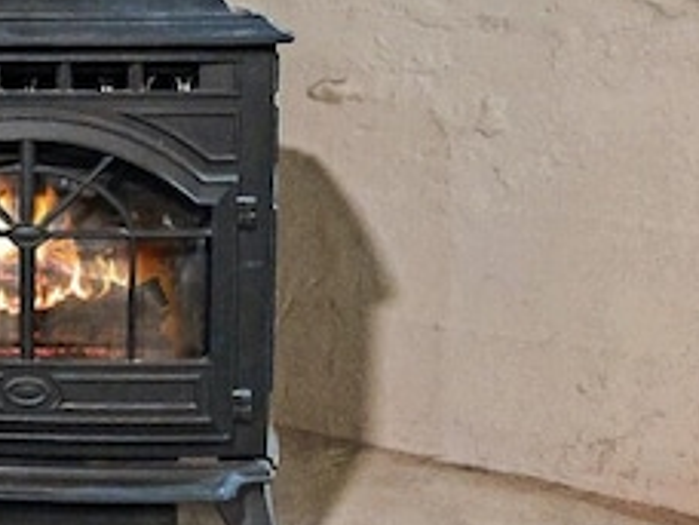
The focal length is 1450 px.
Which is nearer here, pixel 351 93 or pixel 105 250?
pixel 105 250

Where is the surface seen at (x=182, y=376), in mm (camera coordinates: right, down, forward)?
(-195, 132, 1680)

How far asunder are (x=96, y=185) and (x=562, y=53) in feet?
2.86

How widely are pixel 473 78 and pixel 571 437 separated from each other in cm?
58

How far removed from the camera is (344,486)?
2.28m

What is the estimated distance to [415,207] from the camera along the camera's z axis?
2.38 m

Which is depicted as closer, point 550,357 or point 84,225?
point 84,225

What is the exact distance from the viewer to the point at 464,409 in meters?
2.39

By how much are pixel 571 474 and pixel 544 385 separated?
5.7 inches

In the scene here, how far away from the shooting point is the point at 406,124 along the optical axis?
2.37 metres

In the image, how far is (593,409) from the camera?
2.28 meters

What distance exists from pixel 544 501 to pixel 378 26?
0.80 metres

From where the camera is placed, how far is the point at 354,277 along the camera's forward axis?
2.45 m

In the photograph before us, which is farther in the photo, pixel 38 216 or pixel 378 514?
pixel 378 514

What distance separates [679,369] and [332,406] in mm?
608

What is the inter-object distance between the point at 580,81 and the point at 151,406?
0.91m

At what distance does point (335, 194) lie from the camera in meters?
2.45

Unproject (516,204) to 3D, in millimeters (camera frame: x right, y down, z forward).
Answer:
(259, -92, 2297)

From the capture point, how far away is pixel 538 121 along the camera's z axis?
227 cm

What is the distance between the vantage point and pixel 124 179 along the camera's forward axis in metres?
1.69

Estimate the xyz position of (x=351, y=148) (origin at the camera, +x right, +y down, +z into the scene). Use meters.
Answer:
(0.00, -0.19, 2.43)
